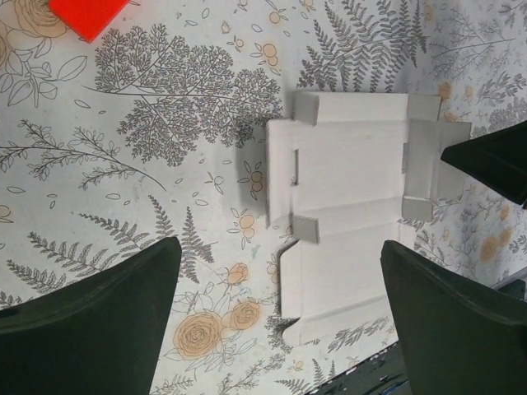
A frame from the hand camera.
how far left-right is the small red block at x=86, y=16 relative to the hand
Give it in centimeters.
left by 11.0cm
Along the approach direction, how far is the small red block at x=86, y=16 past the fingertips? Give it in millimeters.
122mm
